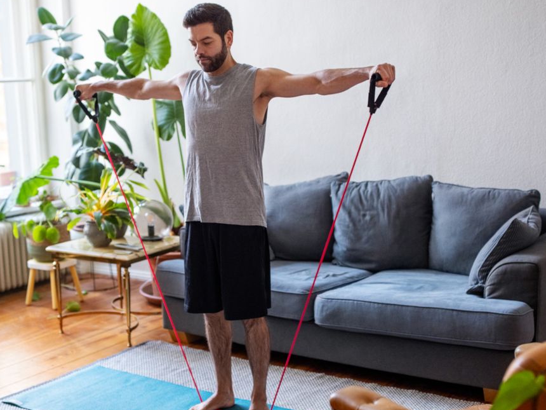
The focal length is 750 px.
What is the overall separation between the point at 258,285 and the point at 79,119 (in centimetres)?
262

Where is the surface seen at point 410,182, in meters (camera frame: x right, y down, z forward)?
(0.70, -0.11, 3.89)

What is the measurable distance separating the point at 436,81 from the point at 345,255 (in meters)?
1.04

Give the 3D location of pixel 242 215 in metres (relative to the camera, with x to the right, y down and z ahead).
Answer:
(-0.11, 0.04, 2.75)

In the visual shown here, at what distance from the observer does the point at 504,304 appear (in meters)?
3.00

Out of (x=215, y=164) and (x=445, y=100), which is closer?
(x=215, y=164)

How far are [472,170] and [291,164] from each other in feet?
3.61

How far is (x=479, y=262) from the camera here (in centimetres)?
324

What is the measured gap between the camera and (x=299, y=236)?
4045mm

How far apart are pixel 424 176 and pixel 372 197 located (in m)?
0.29

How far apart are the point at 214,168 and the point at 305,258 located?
56.6 inches

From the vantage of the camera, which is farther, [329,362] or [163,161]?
[163,161]

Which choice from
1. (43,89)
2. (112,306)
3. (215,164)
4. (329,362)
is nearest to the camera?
(215,164)

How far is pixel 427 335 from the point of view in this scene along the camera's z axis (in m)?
3.11

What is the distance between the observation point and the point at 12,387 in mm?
3376

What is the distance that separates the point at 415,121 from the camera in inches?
162

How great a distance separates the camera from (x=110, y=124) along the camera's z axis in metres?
4.94

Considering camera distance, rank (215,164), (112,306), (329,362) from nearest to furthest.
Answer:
(215,164), (329,362), (112,306)

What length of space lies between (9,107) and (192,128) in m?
2.90

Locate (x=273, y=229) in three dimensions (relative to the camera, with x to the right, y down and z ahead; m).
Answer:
(0.00, 0.14, 4.13)

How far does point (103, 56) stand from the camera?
206 inches

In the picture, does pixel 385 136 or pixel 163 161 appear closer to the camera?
pixel 385 136

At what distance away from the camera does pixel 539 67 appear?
3764 mm
